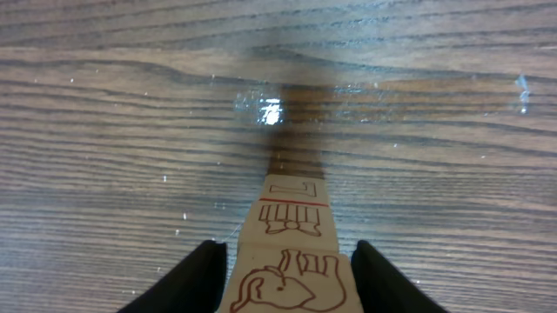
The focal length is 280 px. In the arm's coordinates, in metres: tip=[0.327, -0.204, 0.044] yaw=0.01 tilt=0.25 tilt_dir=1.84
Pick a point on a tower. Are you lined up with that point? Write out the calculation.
Tower: at (291, 235)
Going straight down, the gripper lands at: (283, 202)
Offset right in the picture ≈ 0.005 m
Offset up in the picture ≈ 0.012 m, ignoring height (the point only appears below the landing spot because of the viewpoint)
Picture right, in the arm's axes = (cos(yaw), sin(yaw)) = (cos(0.01), sin(0.01)) = (1.000, 0.010)
Picture up, in the arm's axes = (-sin(yaw), cos(yaw)) = (-0.010, 1.000)
Move = offset right × picture right + offset up × picture up = 0.005 × (1.000, 0.010) + 0.012 × (-0.010, 1.000) = (0.005, 0.012) m
New position = tip + move = (0.327, -0.204) + (0.005, 0.012) = (0.332, -0.192) m
Distance to move = √(0.005² + 0.012²) = 0.013 m
Lined up (within 0.02 m)? 0.013 < 0.02, so yes
